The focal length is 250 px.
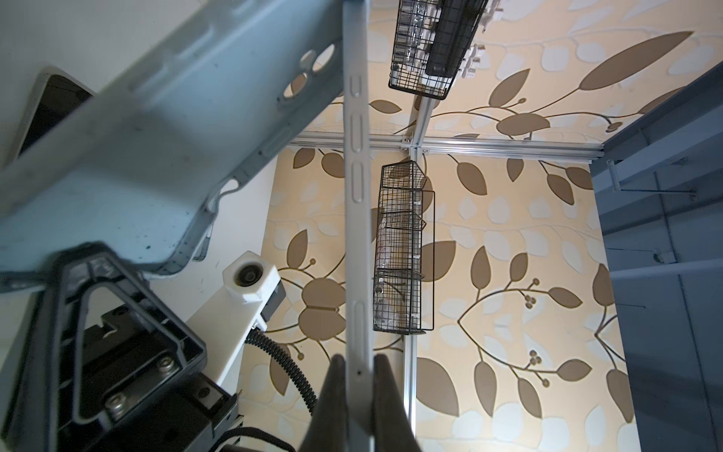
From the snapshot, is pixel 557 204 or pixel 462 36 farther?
pixel 557 204

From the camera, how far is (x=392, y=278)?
0.628 metres

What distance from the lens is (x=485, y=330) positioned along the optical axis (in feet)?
2.113

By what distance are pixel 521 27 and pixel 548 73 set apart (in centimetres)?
13.8

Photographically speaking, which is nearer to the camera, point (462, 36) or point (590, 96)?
point (462, 36)

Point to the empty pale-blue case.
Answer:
(136, 156)

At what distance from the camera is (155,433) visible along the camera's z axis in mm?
118

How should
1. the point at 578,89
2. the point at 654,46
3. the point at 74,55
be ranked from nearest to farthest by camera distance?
the point at 74,55 < the point at 654,46 < the point at 578,89

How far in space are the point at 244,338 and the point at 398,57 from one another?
35.2cm

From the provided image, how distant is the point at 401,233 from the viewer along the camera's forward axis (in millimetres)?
681

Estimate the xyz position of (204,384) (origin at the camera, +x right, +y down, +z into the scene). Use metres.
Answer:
(-0.091, 0.086, 0.146)

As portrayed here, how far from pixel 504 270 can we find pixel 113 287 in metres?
0.763

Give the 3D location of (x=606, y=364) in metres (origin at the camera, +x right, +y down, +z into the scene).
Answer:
(0.599, 0.316, 0.613)

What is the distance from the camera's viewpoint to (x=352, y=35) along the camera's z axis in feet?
0.255

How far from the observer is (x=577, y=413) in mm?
589

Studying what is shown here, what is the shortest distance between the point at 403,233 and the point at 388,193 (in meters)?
0.116

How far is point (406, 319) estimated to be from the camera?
62.0cm

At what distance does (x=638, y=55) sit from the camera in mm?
479
